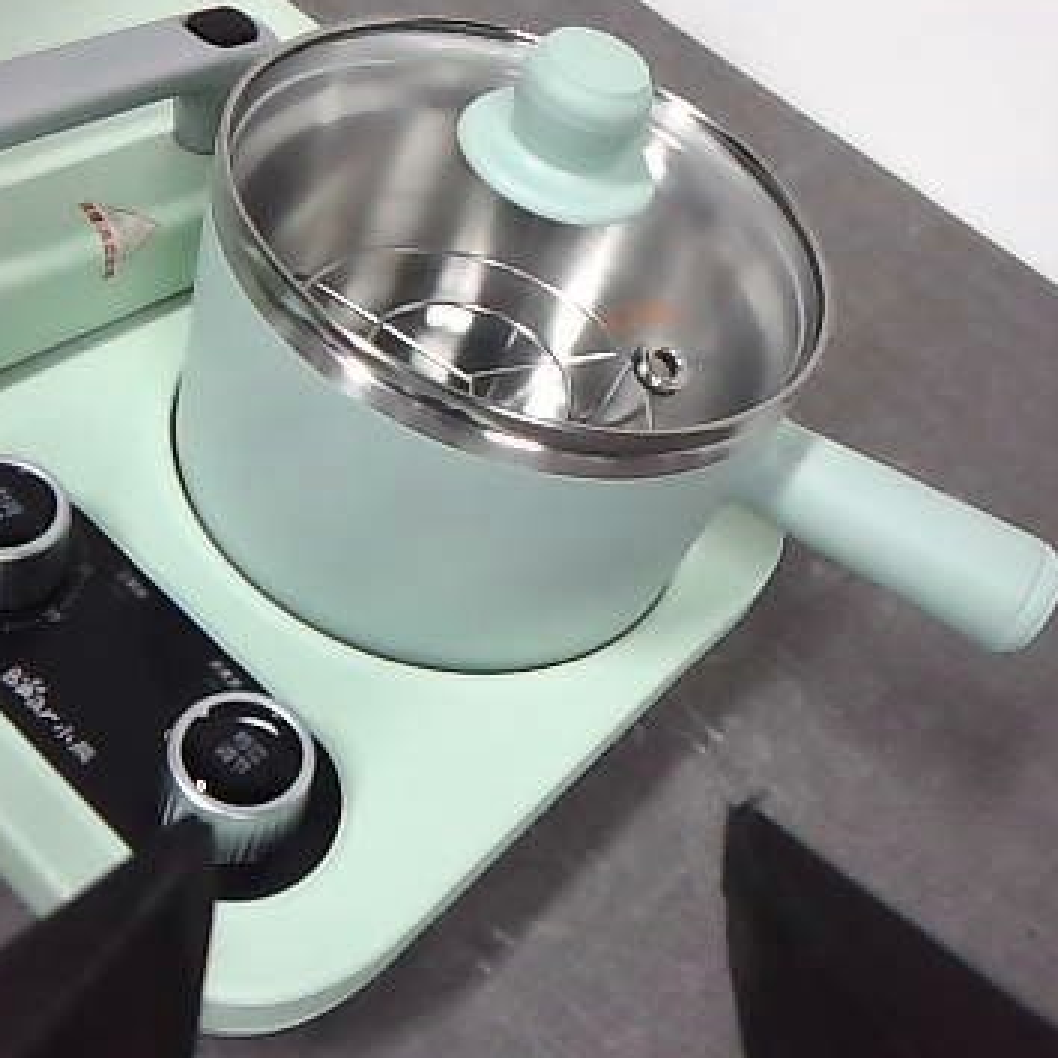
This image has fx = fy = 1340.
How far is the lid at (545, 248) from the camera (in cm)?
33.7
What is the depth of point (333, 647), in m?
0.346
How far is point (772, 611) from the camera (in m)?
0.477
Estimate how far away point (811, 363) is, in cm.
32.0
